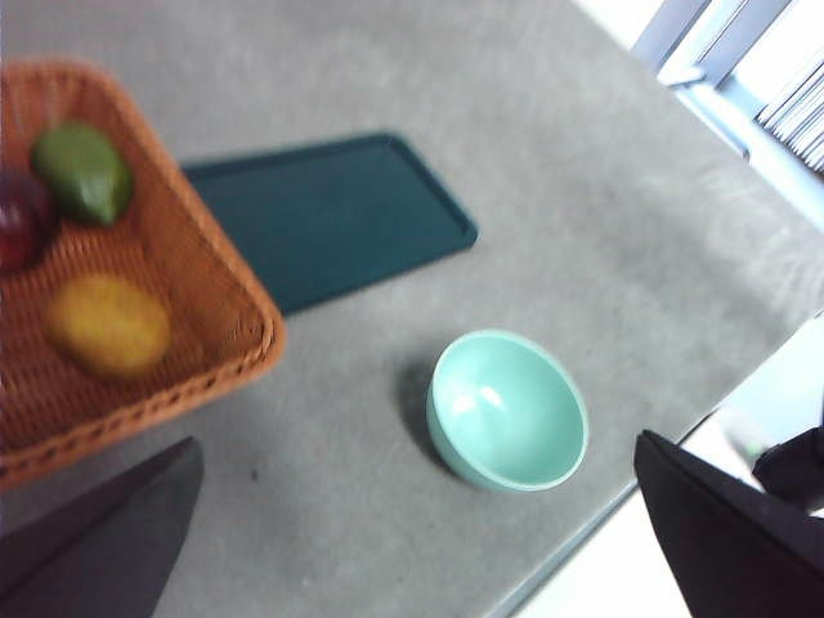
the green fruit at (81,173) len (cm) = 7.0
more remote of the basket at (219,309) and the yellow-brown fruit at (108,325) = basket
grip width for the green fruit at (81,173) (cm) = 5.0
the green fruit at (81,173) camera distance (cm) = 38.1
